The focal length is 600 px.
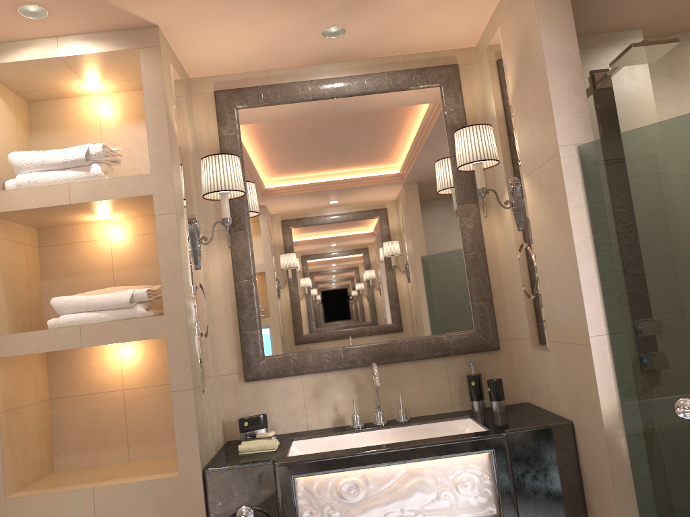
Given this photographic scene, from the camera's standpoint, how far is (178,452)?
2101mm

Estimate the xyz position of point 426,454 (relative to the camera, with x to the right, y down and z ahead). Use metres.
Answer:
(0.28, 0.68, 2.07)

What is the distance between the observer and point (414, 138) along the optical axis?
2.72 metres

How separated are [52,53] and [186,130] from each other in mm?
556

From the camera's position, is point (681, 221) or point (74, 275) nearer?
point (74, 275)

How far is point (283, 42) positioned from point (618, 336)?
3.00 meters

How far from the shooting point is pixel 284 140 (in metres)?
2.71

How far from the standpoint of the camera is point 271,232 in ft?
8.75

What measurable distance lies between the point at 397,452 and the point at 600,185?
3154mm

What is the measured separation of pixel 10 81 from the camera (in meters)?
2.38

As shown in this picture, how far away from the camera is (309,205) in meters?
2.68

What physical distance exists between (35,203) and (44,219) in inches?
8.1

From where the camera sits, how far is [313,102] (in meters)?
2.73

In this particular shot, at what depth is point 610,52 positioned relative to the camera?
280cm

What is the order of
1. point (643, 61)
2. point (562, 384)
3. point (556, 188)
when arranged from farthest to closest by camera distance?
point (643, 61) → point (562, 384) → point (556, 188)

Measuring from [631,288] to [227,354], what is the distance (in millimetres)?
3238

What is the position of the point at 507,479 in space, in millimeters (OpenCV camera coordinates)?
(563, 766, 2067)

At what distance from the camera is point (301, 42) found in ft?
8.31

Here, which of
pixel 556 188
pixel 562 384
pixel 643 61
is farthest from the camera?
pixel 643 61

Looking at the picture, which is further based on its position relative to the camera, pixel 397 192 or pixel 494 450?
pixel 397 192

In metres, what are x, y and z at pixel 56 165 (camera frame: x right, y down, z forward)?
(-1.07, -0.35, 2.21)

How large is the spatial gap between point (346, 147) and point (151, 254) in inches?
38.4
